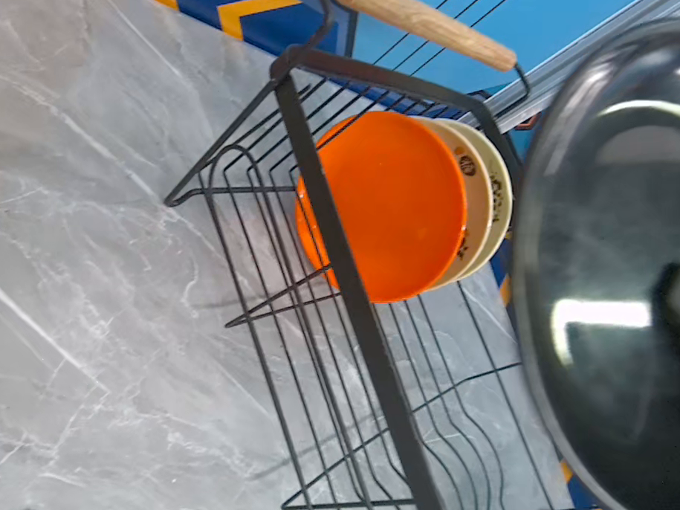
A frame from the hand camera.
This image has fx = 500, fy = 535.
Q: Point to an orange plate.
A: x=386, y=208
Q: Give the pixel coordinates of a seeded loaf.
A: This photo doesn't show any seeded loaf.
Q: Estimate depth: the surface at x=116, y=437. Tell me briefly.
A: Somewhere near 11.1 in.
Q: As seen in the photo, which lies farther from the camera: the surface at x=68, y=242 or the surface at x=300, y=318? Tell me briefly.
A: The surface at x=300, y=318 is further away.
